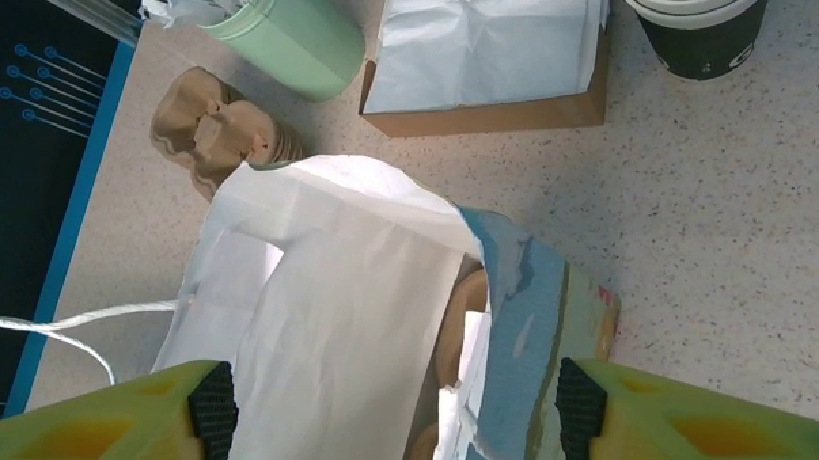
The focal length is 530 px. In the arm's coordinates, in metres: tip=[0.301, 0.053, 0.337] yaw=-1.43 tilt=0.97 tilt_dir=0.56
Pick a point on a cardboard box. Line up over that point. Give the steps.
Cardboard box: pixel (576, 110)
Spot straight below the gripper: (644, 401)
Offset right in the image: about -0.008 m
Offset up in the image: about 0.209 m
Image right, in the arm's axes = (cos(yaw), sin(yaw)) = (cos(-1.43), sin(-1.43)) = (0.140, -0.990)
Image up, in the arm's axes = (-sin(yaw), cos(yaw)) = (0.990, 0.140)
Move = offset right * image right + offset up * image up = -0.008 * (0.140, -0.990) + 0.209 * (0.990, 0.140) = (0.206, 0.037) m
New position = tip + move = (0.301, 0.053) + (0.206, 0.037) = (0.507, 0.090) m
Distance to move = sqrt(0.206^2 + 0.037^2) = 0.209 m
Already lined up (within 0.02 m)? 0.209 >= 0.02, so no
